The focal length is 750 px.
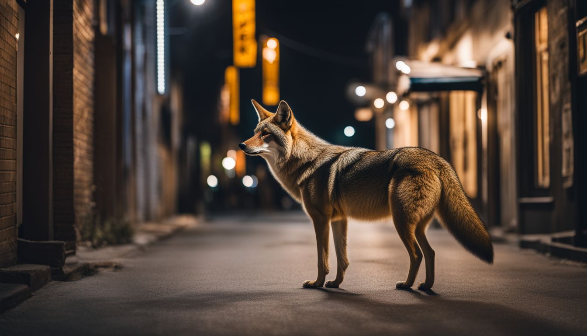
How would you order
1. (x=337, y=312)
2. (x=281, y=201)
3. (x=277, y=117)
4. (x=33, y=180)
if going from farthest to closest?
(x=281, y=201) → (x=33, y=180) → (x=277, y=117) → (x=337, y=312)

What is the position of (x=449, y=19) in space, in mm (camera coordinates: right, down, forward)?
(5649, -5395, 27188)

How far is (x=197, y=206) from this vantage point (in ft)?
119

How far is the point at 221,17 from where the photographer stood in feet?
153

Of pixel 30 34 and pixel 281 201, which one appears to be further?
pixel 281 201

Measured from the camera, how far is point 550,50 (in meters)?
13.8

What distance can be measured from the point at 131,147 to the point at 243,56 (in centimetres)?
1053

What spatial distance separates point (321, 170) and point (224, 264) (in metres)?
3.67

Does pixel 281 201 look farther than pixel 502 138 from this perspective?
Yes

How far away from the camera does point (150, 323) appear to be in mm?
6152

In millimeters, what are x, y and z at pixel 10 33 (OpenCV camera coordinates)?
(-3452, -1645, 9148)

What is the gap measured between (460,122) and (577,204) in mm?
13958

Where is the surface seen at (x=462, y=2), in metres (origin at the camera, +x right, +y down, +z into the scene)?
(5.48, -5.35, 24.27)

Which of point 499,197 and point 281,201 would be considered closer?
point 499,197

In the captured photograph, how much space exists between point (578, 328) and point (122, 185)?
13.4m

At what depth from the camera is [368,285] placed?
8570 mm

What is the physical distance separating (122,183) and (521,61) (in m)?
9.30

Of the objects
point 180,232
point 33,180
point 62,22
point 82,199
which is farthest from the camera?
point 180,232

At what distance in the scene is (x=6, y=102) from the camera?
8.89 metres

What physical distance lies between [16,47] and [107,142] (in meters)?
6.74

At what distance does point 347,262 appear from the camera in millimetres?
8336

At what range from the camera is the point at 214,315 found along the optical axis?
255 inches

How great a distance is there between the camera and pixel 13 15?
30.6 ft
